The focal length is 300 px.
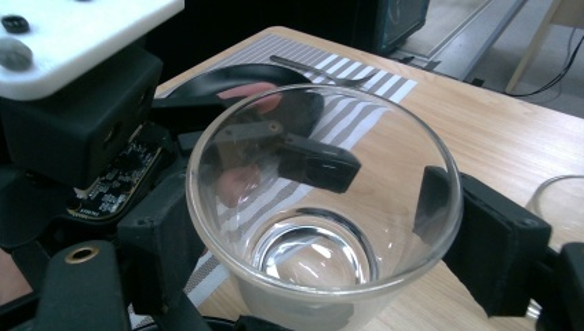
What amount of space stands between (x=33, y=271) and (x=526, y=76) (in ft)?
6.404

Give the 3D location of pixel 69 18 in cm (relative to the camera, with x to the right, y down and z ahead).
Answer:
(-6.5, -4.3, 8.7)

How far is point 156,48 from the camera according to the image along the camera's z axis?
1.108 m

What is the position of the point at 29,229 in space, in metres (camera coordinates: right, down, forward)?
(-0.079, 0.019, 0.090)

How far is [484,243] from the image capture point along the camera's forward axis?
7.4cm

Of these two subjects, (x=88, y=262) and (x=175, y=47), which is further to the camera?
(x=175, y=47)

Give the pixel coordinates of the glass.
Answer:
(324, 228)

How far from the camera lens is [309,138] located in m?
0.121

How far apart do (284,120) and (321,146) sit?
21mm

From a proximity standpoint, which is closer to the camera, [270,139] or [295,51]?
[270,139]

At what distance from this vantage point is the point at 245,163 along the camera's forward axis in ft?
0.370

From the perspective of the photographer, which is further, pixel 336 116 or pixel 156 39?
pixel 156 39

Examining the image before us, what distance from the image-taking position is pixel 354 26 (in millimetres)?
1339

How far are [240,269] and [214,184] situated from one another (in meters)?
0.038

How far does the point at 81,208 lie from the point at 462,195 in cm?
11.6

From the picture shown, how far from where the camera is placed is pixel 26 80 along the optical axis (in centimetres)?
7.2

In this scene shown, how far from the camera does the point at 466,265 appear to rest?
0.080 m

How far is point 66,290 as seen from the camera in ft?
0.167
